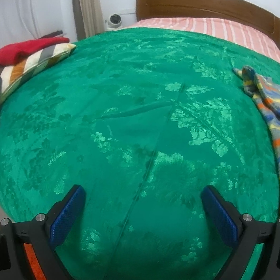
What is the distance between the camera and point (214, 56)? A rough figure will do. ~0.33 m
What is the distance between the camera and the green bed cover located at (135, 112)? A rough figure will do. ~0.16 m
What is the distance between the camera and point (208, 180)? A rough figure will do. ~0.10 m
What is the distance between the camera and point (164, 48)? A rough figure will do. ~0.35 m
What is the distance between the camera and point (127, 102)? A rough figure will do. ~0.17 m
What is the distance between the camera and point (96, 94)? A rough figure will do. ~0.19 m
